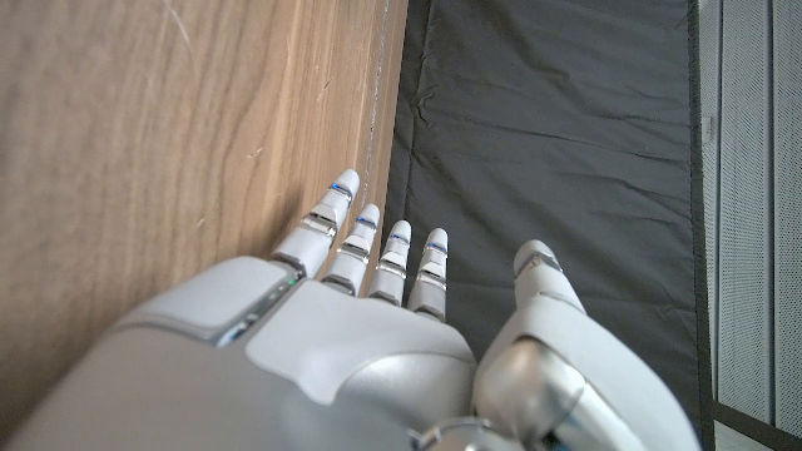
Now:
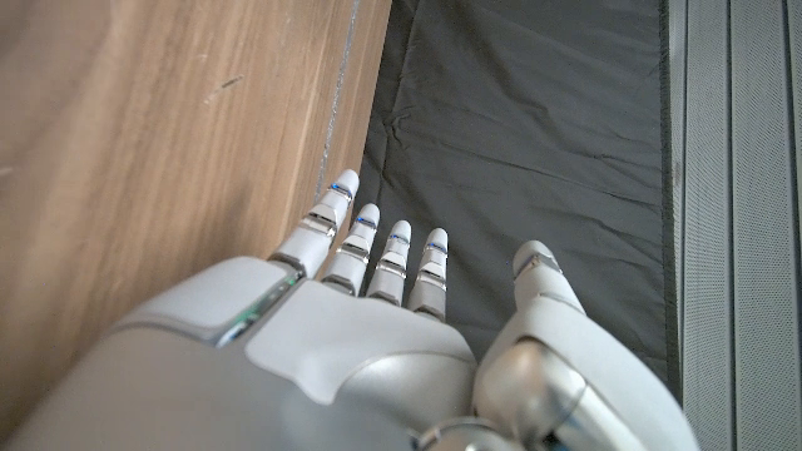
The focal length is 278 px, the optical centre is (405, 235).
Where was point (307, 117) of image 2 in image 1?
[361, 105]
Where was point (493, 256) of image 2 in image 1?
[520, 222]
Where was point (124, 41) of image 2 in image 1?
[290, 66]
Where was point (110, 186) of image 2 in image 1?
[285, 160]
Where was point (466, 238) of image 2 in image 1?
[493, 207]
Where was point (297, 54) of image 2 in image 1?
[356, 53]
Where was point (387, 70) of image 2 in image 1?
[410, 53]
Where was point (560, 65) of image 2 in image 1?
[581, 28]
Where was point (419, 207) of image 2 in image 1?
[446, 181]
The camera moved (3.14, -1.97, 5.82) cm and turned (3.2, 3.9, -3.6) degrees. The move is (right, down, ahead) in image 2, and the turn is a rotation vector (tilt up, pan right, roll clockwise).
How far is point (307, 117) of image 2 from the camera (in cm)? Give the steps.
In image 1: (361, 105)
Lens distortion: small, but non-square pixels can throw off triangulation
Depth ≈ 28.3 cm
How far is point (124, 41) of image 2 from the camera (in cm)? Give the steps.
In image 1: (290, 66)
Lens distortion: small, but non-square pixels can throw off triangulation
Depth ≈ 10.3 cm
